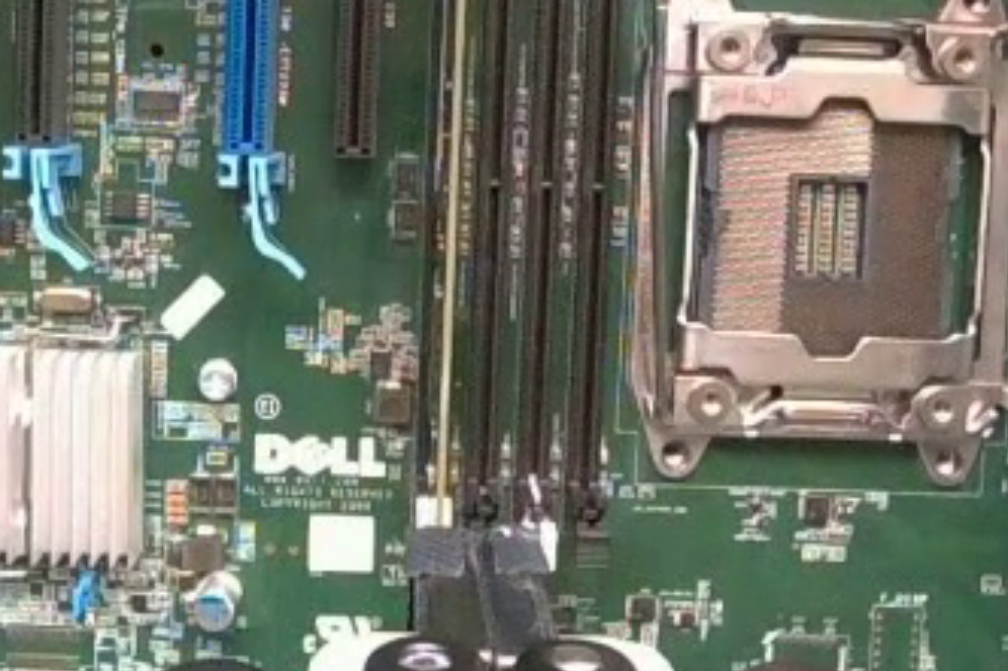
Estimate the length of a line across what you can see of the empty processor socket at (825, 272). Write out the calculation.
Real size ≈ 8.3 cm
Opposite edges: (820, 437), (834, 19)
Apparent size = sqrt((834 - 820)^2 + (437 - 19)^2) = 418 px
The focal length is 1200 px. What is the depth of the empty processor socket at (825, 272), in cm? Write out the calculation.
Distance = focal length * real size / apparent size = 1200 * 8.3 / 418 = 23.8 cm
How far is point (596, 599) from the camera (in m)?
0.245
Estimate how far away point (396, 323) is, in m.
0.242
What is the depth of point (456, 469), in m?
0.238
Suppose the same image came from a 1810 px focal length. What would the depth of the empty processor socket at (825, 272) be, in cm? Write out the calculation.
Distance = focal length * real size / apparent size = 1810 * 8.3 / 418 = 35.9 cm
